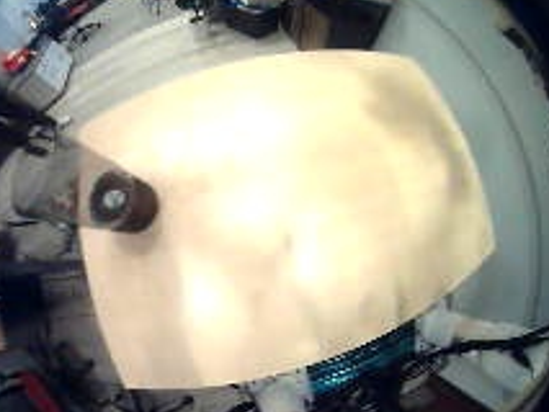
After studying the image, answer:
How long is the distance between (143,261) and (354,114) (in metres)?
0.596

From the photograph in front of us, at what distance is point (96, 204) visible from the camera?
7.79 inches

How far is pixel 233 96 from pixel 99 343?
178.8 centimetres

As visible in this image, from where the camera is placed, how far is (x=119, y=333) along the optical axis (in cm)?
28.5

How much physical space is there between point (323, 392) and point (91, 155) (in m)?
0.696

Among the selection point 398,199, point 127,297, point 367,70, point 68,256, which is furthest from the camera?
point 68,256

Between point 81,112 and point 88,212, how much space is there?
199.6 centimetres

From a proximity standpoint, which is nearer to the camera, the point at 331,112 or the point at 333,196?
the point at 333,196

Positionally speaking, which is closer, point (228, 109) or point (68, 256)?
point (228, 109)

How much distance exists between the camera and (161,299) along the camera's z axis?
31.8 cm

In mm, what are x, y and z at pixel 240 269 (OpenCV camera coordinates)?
(-62, 120, 350)

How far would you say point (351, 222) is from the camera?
39.2cm

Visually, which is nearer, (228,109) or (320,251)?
(320,251)

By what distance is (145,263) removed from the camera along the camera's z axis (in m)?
0.329

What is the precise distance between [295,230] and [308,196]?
7.3cm

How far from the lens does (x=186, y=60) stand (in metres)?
1.318

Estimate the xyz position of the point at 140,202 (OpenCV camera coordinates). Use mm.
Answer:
(-238, -12, 294)

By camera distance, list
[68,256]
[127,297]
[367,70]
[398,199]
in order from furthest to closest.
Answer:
[68,256] > [367,70] > [398,199] > [127,297]

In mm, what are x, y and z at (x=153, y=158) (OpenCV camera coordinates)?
(-268, -115, 378)

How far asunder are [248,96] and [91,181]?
384 mm

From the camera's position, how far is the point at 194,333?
31.1 centimetres

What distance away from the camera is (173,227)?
0.352 meters

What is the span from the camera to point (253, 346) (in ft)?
1.049
